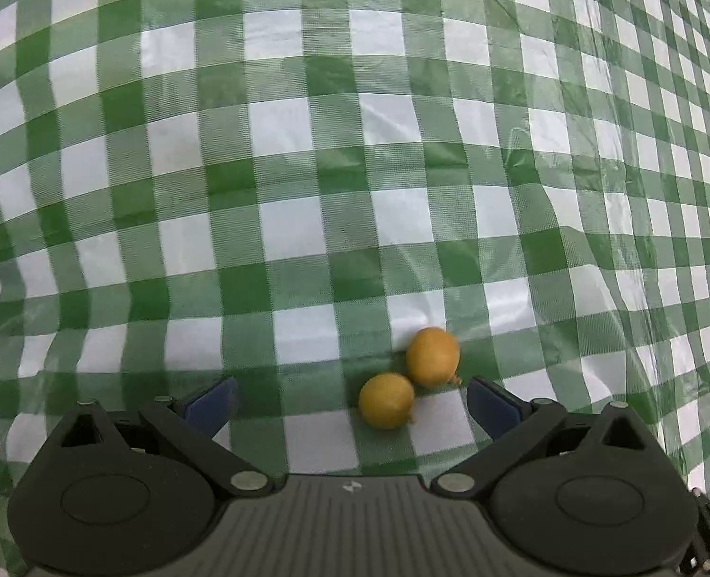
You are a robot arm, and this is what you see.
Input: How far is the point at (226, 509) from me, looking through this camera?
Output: 0.049 m
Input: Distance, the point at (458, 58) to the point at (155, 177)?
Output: 0.194 m
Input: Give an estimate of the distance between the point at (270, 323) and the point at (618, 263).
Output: 0.241 m
